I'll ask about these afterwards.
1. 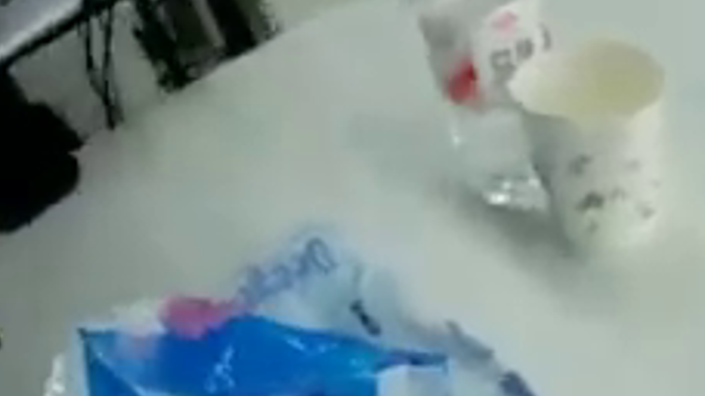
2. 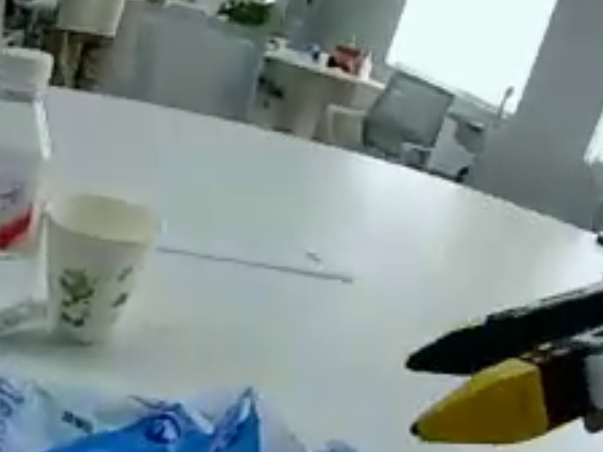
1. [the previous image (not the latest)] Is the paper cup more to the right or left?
right
